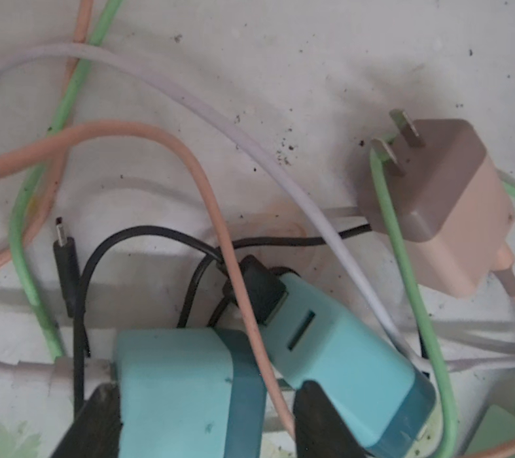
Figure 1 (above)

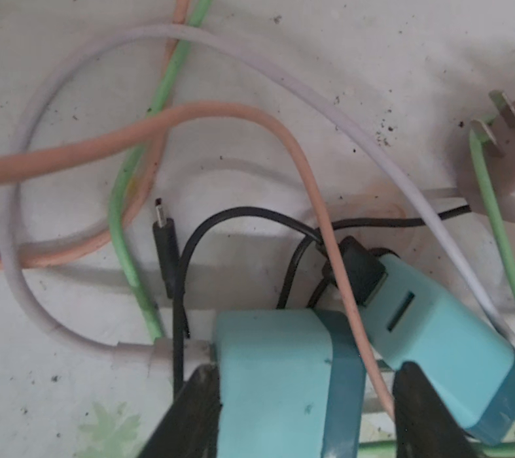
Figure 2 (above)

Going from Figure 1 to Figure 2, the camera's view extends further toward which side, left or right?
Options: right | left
left
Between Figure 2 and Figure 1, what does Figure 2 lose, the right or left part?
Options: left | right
right
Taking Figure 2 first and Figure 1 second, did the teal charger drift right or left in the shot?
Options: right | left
left
